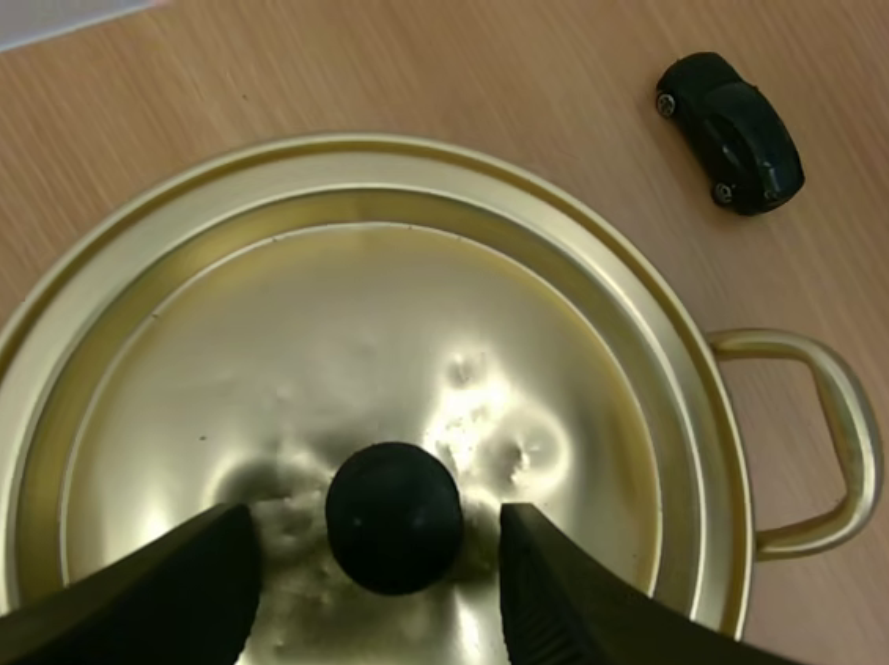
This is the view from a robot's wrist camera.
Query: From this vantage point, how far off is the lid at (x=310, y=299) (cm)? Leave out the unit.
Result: 13.7
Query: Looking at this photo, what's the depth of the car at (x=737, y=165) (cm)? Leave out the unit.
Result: 19.8
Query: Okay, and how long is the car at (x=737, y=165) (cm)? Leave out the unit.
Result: 5.8
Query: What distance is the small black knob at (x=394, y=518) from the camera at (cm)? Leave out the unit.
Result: 11.8
